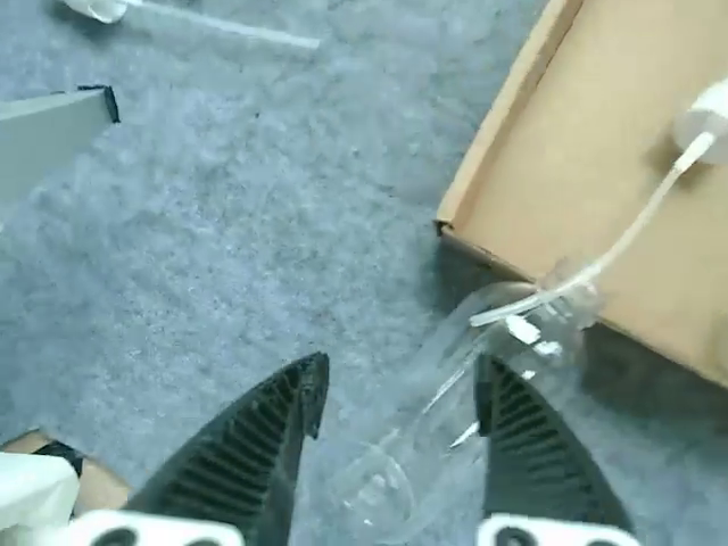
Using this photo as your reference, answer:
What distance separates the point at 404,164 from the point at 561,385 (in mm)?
103

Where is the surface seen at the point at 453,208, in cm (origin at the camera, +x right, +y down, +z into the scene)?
(2.3, -2.0, 15.7)

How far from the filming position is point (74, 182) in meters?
0.230

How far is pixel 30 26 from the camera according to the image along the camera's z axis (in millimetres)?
243

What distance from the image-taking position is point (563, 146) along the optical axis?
0.193m

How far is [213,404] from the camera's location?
0.695ft

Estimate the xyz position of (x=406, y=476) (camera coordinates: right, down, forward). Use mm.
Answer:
(11, 77, 195)

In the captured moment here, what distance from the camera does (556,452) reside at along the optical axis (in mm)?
92

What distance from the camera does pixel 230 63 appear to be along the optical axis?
0.222 meters

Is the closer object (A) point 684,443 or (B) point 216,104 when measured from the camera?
(A) point 684,443

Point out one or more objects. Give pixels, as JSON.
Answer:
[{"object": "clear bottle", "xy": [455, 398]}]

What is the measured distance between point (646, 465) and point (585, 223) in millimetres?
89

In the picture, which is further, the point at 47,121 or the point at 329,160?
the point at 329,160

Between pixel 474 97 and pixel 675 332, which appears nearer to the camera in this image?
pixel 675 332

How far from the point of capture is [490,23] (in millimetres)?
205

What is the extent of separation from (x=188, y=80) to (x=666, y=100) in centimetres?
19.3

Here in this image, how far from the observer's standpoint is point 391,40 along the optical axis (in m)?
0.212

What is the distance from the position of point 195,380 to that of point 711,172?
214 mm
